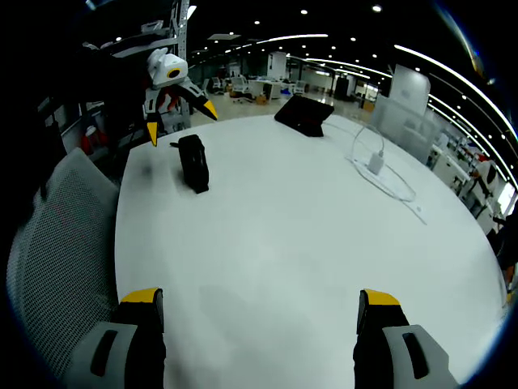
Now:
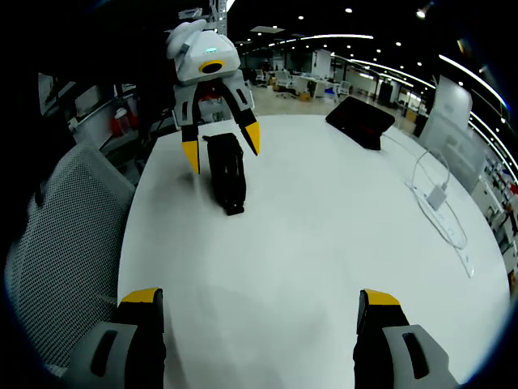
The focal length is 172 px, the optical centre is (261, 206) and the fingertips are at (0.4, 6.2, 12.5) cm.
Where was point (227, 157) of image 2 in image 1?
[193, 151]
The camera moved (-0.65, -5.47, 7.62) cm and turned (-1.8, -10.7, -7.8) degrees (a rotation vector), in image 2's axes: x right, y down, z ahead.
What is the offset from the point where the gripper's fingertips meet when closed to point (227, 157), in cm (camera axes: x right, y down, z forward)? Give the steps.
In image 1: (193, 151)
Lens distortion: too large to triangulate
Estimated depth ≈ 22.5 cm
Right of the camera ≈ -4.6 cm
Down from the camera ≈ -6.6 cm
From the fingertips = (right, down, depth) − fingertips = (-4.6, -6.6, 22.5) − (0.4, 6.2, 12.5) = (-5.0, -12.8, 10.0) cm
Would the fingertips close on that exact spot? no
